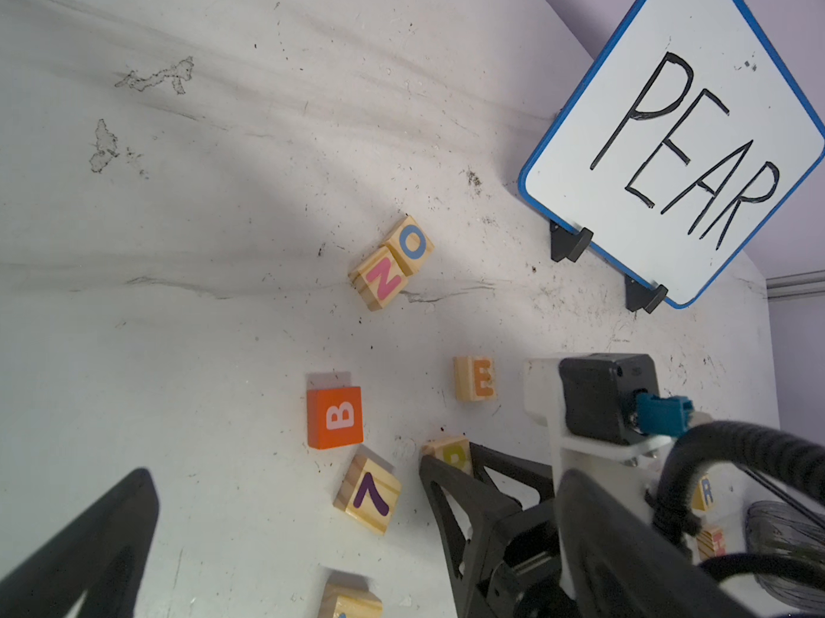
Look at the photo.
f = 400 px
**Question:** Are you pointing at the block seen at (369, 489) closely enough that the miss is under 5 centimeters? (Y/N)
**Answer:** N

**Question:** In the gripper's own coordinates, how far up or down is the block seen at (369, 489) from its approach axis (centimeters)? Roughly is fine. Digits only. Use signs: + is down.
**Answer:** 12

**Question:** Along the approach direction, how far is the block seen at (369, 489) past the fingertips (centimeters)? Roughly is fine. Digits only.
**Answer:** 9

